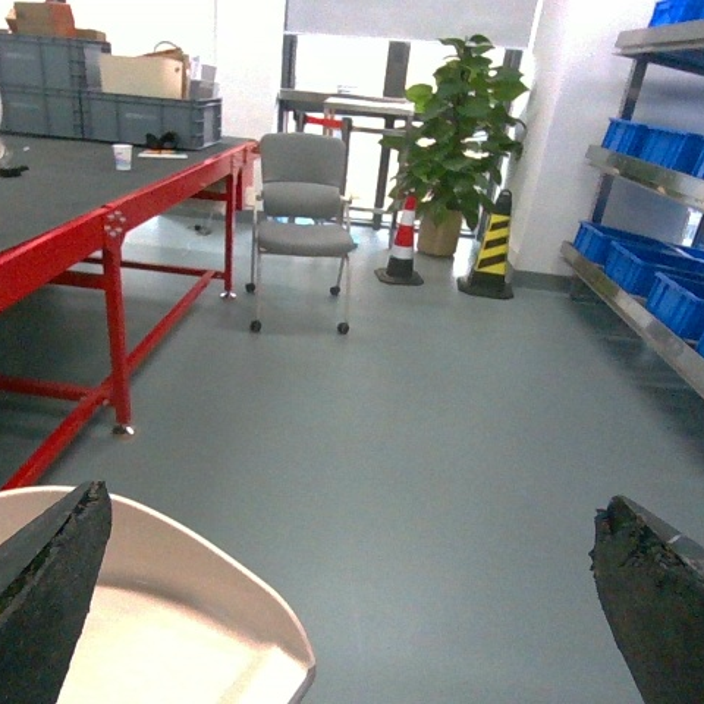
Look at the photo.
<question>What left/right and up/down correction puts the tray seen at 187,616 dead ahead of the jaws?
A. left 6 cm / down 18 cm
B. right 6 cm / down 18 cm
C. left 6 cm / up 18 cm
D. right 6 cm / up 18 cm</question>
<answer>A. left 6 cm / down 18 cm</answer>
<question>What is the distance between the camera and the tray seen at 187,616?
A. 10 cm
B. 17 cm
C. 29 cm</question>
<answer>C. 29 cm</answer>
